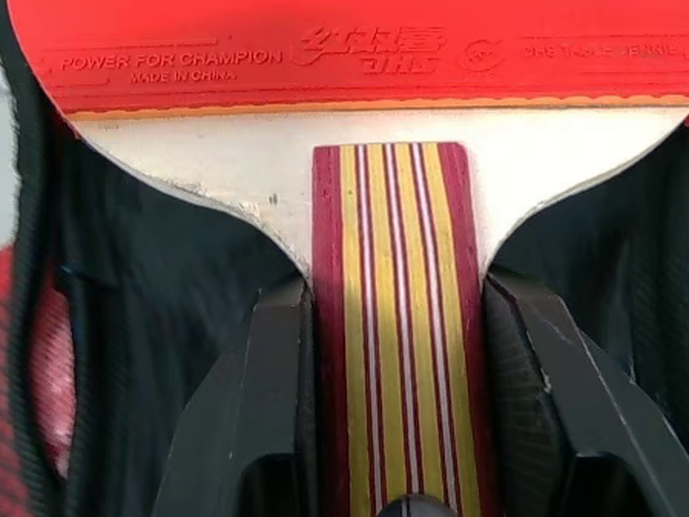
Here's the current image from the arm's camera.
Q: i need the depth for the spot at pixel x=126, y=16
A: Roughly 104 millimeters
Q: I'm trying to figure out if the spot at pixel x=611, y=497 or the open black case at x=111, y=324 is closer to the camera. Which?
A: The spot at pixel x=611, y=497
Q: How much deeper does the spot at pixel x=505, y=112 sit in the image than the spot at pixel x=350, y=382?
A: Roughly 21 millimeters
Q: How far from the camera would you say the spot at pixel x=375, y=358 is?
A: Roughly 81 millimeters
